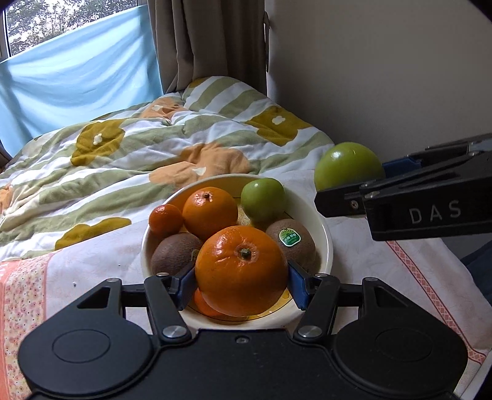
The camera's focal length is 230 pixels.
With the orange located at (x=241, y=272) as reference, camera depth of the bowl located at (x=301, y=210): farther.
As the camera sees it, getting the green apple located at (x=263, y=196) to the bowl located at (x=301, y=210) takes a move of 5 cm right, 2 cm down and 2 cm forward.
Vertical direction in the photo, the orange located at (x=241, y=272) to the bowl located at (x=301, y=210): up.
